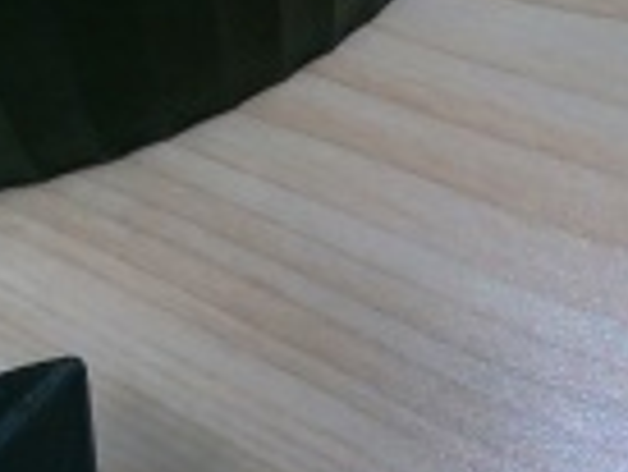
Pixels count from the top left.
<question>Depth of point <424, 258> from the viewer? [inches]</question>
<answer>5 in</answer>
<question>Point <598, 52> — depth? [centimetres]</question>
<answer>14 cm</answer>
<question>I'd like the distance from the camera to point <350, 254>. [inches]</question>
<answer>5 in</answer>
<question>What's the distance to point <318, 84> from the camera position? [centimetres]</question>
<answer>14 cm</answer>
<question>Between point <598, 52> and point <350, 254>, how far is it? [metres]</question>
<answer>0.05 m</answer>
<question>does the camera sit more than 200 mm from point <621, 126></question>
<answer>nope</answer>
